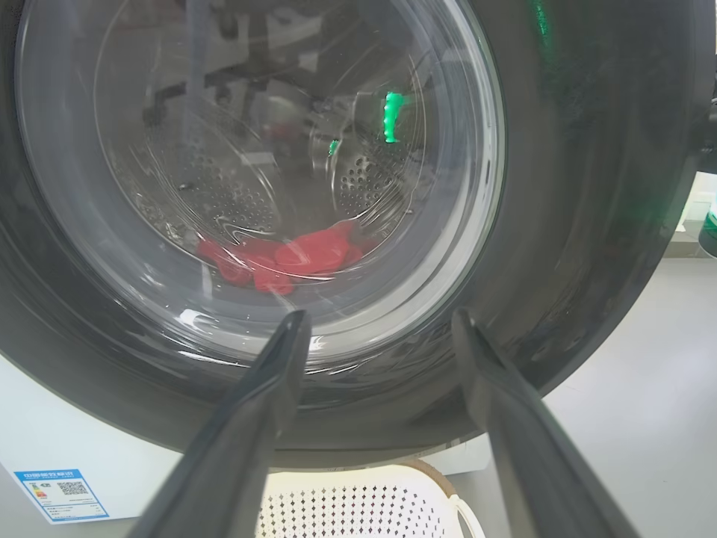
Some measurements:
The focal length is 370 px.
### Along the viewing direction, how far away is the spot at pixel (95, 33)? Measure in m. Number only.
0.235

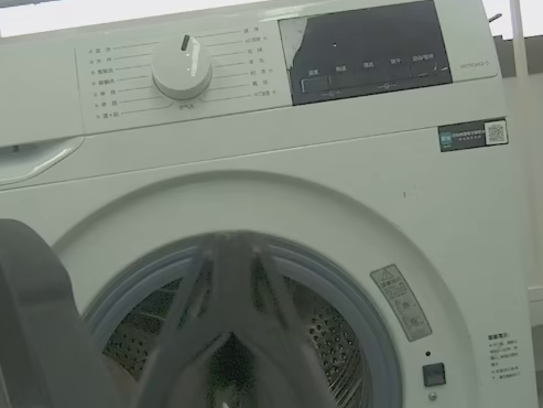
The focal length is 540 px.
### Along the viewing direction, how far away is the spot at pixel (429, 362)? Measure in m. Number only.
0.564

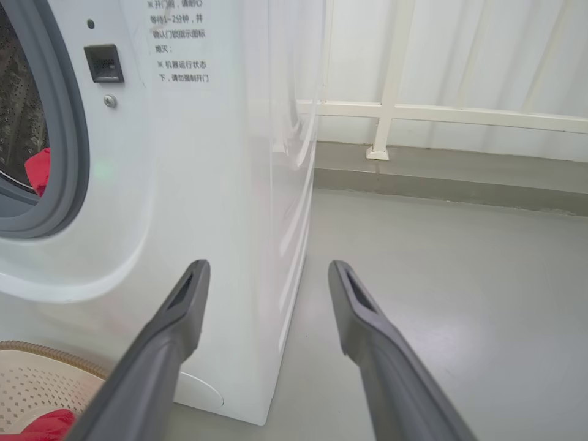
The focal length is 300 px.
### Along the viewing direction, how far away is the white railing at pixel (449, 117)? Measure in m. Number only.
0.918

